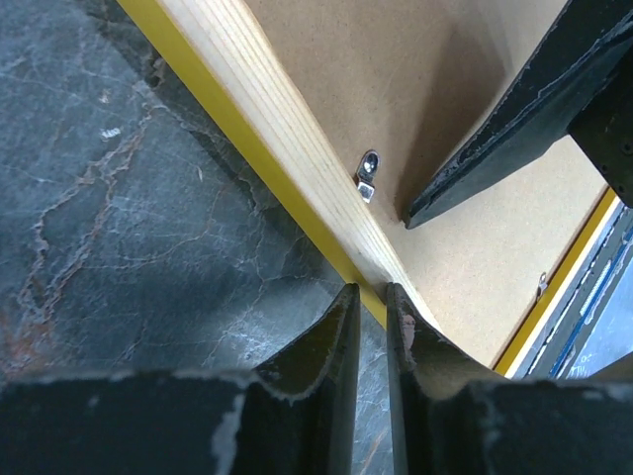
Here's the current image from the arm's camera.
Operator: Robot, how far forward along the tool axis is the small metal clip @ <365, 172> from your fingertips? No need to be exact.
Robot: around 1 inch
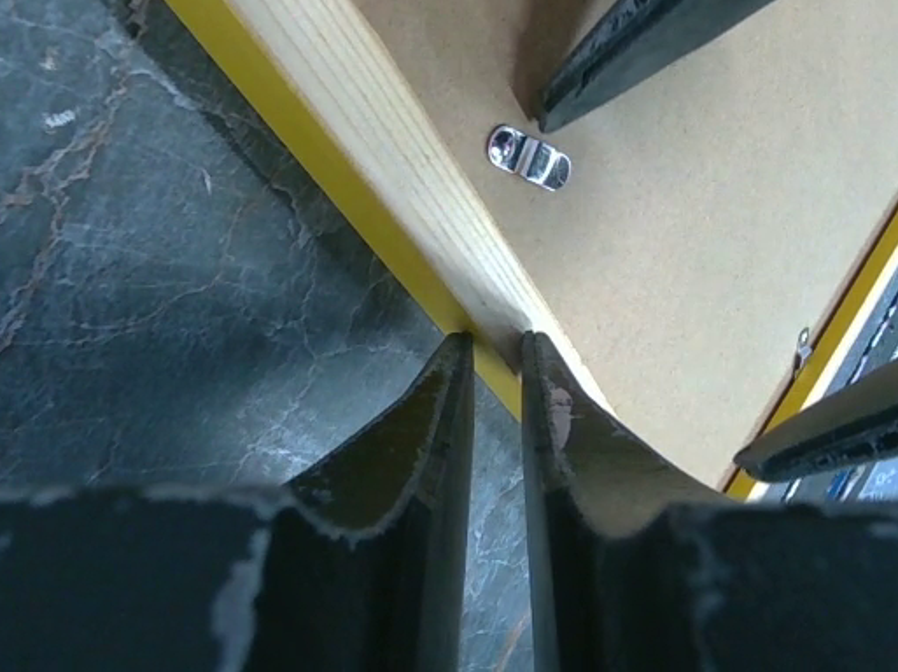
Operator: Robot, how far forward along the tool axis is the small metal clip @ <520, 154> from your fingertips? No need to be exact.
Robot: around 1 inch
